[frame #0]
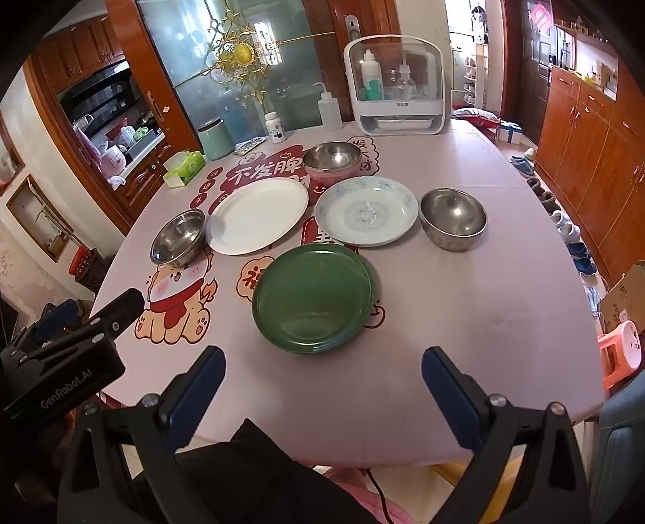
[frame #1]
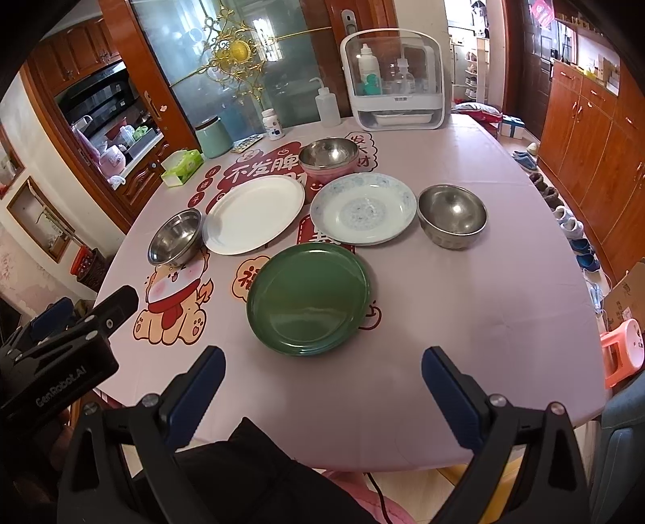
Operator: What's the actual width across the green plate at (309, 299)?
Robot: about 17.6 centimetres
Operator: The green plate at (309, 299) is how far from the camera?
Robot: about 34.5 centimetres
